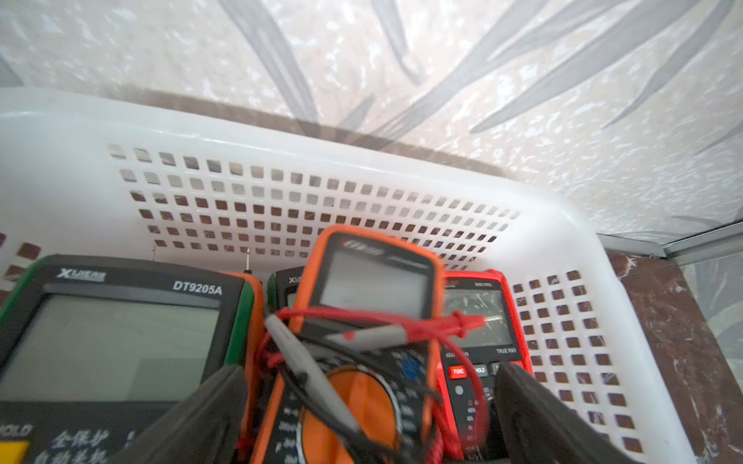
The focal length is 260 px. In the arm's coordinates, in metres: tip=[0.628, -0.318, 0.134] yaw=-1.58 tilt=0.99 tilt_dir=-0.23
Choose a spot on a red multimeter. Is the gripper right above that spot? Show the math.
Red multimeter: pixel (478, 292)
Going straight down, the gripper lands at: (352, 377)
Offset right in the picture ≈ 0.105 m
Offset up in the picture ≈ 0.052 m
Picture right, in the arm's axes = (cos(yaw), sin(yaw)) = (cos(-1.58), sin(-1.58)) = (-0.009, -1.000)
Picture up, in the arm's axes = (-sin(yaw), cos(yaw)) = (1.000, -0.009)
Move = offset right × picture right + offset up × picture up = 0.105 × (-0.009, -1.000) + 0.052 × (1.000, -0.009) = (0.051, -0.105) m
New position = tip + move = (0.628, -0.318) + (0.051, -0.105) = (0.679, -0.423) m
Distance to move = √(0.051² + (-0.105)²) = 0.117 m
Lined up (within 0.02 m)? 0.117 ≥ 0.02, so no
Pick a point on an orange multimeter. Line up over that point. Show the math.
Orange multimeter: pixel (367, 271)
Going straight down, the gripper lands at: (352, 377)
Offset right in the picture ≈ 0.011 m
Offset up in the picture ≈ 0.050 m
Picture right, in the arm's axes = (cos(yaw), sin(yaw)) = (cos(-1.58), sin(-1.58)) = (-0.009, -1.000)
Picture up, in the arm's axes = (-sin(yaw), cos(yaw)) = (1.000, -0.009)
Move = offset right × picture right + offset up × picture up = 0.011 × (-0.009, -1.000) + 0.050 × (1.000, -0.009) = (0.050, -0.011) m
New position = tip + move = (0.628, -0.318) + (0.050, -0.011) = (0.678, -0.329) m
Distance to move = √(0.050² + (-0.011)²) = 0.051 m
Lined up before the move (within 0.02 m)? 0.051 ≥ 0.02, so no
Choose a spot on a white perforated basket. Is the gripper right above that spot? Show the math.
White perforated basket: pixel (122, 179)
Going straight down, the gripper lands at: (352, 377)
Offset right in the picture ≈ -0.122 m
Offset up in the picture ≈ 0.086 m
Picture right, in the arm's axes = (cos(yaw), sin(yaw)) = (cos(-1.58), sin(-1.58)) = (-0.009, -1.000)
Picture up, in the arm's axes = (-sin(yaw), cos(yaw)) = (1.000, -0.009)
Move = offset right × picture right + offset up × picture up = -0.122 × (-0.009, -1.000) + 0.086 × (1.000, -0.009) = (0.087, 0.121) m
New position = tip + move = (0.628, -0.318) + (0.087, 0.121) = (0.715, -0.197) m
Distance to move = √(0.087² + 0.121²) = 0.149 m
Lined up (within 0.02 m)? 0.149 ≥ 0.02, so no
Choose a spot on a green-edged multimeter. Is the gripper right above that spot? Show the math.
Green-edged multimeter: pixel (117, 331)
Going straight down, the gripper lands at: (352, 377)
Offset right in the picture ≈ -0.096 m
Offset up in the picture ≈ 0.016 m
Picture right, in the arm's axes = (cos(yaw), sin(yaw)) = (cos(-1.58), sin(-1.58)) = (-0.009, -1.000)
Picture up, in the arm's axes = (-sin(yaw), cos(yaw)) = (1.000, -0.009)
Move = offset right × picture right + offset up × picture up = -0.096 × (-0.009, -1.000) + 0.016 × (1.000, -0.009) = (0.017, 0.096) m
New position = tip + move = (0.628, -0.318) + (0.017, 0.096) = (0.645, -0.222) m
Distance to move = √(0.017² + 0.096²) = 0.097 m
Lined up (within 0.02 m)? 0.097 ≥ 0.02, so no
